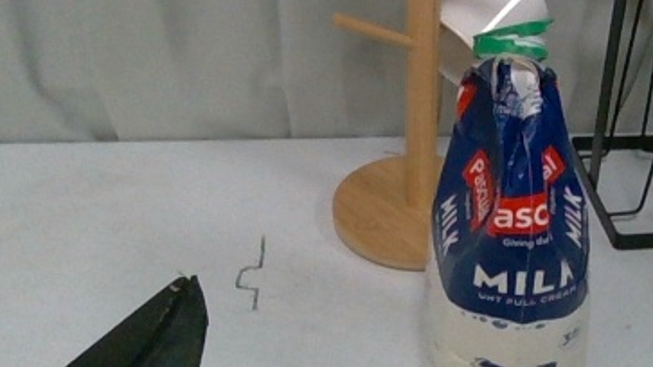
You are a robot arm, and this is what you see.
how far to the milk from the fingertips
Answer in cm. roughly 18.2 centimeters
